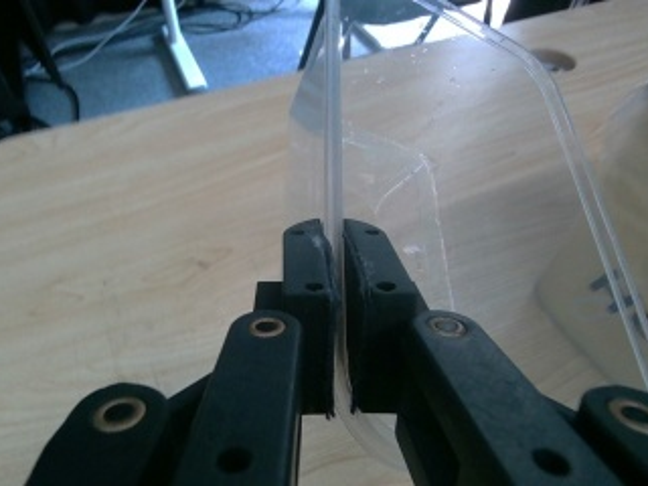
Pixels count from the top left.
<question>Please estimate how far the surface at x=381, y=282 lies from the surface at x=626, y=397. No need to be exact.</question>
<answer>4 cm</answer>
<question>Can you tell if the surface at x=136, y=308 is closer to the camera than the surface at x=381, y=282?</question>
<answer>No</answer>
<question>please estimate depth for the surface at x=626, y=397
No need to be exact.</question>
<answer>6 cm</answer>
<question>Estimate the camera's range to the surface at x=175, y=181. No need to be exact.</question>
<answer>34 cm</answer>
